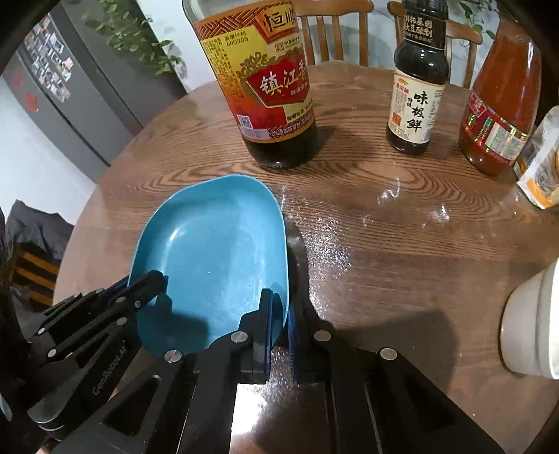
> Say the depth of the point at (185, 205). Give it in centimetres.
~17.3 centimetres
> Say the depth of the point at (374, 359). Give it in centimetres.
~6.7 centimetres
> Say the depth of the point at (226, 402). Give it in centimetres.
~5.0 centimetres
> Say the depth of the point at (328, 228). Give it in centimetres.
~15.2 centimetres
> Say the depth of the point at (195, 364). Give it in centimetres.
~6.5 centimetres
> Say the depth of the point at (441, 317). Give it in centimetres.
~10.7 centimetres
